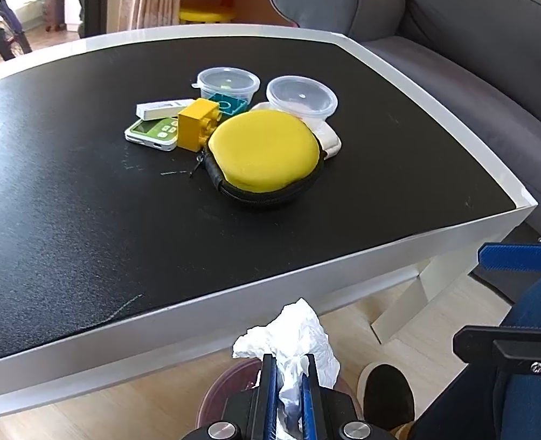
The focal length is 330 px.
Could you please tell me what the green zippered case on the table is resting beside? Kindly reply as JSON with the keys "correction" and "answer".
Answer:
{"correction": "The zippered case is yellow and black, not green.", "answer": "It is beside a yellow block and small clear lidded containers, among other small items."}
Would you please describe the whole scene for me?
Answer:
A black-topped table with a pale border holds a small cluster of items, including a yellow zippered case, a yellow block and clear lidded containers. Below the table edge, a gripper holds a crumpled white tissue above a round, dull pinkish container on a light wood floor. A dark grey sofa stands on the right, and part of a person's shoe is visible near the bottom.
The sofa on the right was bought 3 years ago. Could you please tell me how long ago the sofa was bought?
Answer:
3 years ago
Find the distance between the grey sofa at (473, 54) and the camera. A rough figure will do.
Answer:
89 centimetres.
does the crumpled white tissue at (292, 342) exceed 23 centimetres in distance from the camera
Answer:
Nope.
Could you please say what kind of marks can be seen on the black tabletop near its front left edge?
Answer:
Light scratch or scuff marks
